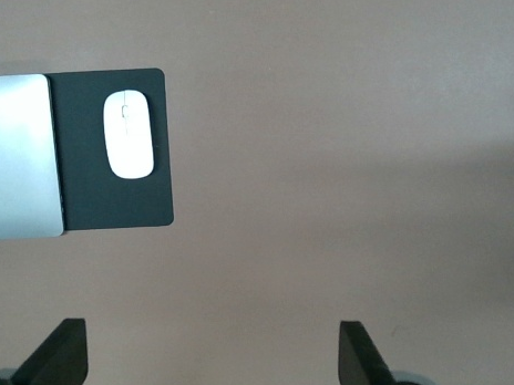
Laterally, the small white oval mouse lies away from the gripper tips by thirteen centimetres to the left.
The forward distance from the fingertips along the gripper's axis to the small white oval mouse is thirty-nine centimetres.
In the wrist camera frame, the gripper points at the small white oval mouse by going up.
